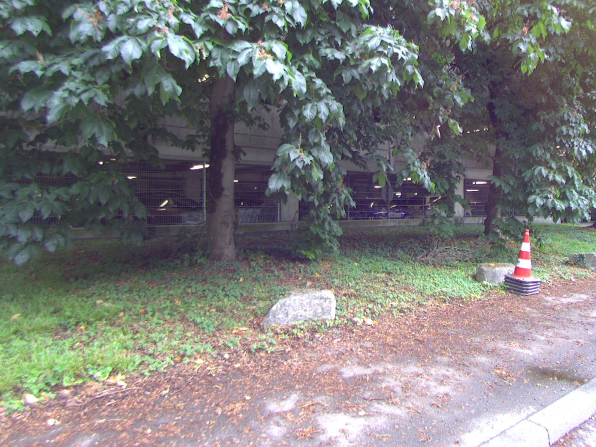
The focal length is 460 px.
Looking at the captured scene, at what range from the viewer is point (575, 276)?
7.93 metres

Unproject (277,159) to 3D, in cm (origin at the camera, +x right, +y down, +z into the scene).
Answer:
(-16, -51, 380)

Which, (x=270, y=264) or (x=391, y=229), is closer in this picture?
(x=270, y=264)

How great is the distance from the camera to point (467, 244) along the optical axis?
10.7 metres

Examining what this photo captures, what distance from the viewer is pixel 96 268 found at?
6496 mm

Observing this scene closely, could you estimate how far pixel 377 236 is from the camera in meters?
12.1

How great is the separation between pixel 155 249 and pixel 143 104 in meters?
3.57

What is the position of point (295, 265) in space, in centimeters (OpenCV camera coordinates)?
(-3, 65, 744)

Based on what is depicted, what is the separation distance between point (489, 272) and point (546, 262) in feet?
10.0

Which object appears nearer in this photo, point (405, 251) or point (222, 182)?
point (222, 182)

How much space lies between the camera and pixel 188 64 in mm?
2908

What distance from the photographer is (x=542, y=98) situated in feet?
26.5

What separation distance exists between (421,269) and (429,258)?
1245mm

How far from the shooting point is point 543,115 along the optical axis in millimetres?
7801

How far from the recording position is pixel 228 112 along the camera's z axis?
275 inches

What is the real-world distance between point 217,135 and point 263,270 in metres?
2.12

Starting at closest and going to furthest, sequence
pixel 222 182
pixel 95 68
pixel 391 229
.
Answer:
pixel 95 68 → pixel 222 182 → pixel 391 229

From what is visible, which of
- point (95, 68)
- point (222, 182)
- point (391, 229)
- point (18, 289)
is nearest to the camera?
point (95, 68)

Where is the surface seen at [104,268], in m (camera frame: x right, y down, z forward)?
(-2.58, 0.57, 6.50)

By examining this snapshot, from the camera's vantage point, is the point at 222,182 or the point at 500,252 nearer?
the point at 222,182

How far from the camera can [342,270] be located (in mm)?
7295

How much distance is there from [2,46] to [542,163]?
8.81 metres

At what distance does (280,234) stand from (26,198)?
812 centimetres
